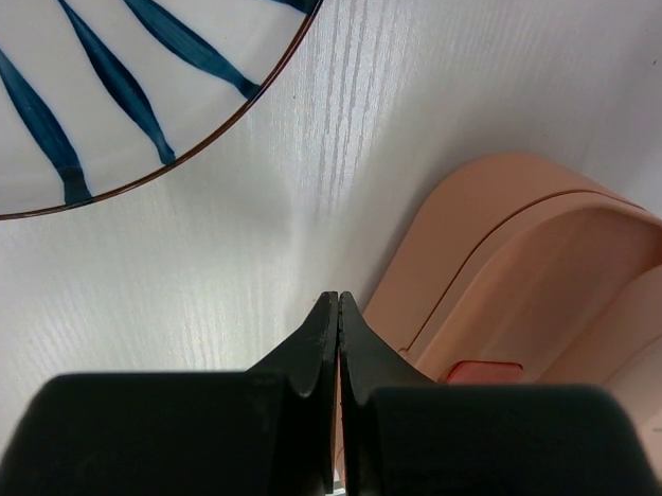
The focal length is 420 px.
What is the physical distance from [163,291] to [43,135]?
0.07 meters

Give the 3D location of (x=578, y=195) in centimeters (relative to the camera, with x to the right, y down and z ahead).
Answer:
(8.4, -1.8, 13.9)

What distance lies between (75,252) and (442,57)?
0.486ft

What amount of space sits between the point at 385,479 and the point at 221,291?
15.5cm

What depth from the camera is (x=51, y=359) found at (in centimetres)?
17.2

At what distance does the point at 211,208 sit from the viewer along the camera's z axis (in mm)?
153

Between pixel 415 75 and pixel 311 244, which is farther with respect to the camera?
pixel 311 244

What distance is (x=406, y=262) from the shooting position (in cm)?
17.6

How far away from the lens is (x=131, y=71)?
0.11m

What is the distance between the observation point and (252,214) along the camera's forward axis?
16.0 cm

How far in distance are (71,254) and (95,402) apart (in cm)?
13.6

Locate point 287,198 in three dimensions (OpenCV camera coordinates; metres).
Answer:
(-0.017, -0.019, 0.160)

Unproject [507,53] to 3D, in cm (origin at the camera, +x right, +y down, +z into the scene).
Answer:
(6.6, -7.2, 15.2)

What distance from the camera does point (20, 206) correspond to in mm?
118

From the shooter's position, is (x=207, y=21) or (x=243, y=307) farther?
(x=243, y=307)

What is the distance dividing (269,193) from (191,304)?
61mm

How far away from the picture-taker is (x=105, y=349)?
0.18 meters

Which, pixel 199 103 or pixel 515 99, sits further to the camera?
pixel 515 99

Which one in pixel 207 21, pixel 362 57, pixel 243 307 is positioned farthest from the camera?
pixel 243 307

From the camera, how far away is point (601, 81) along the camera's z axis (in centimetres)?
17.0

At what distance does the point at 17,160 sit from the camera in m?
0.12

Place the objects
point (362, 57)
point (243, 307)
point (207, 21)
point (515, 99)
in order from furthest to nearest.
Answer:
point (243, 307) → point (515, 99) → point (362, 57) → point (207, 21)

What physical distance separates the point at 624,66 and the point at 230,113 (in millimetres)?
163
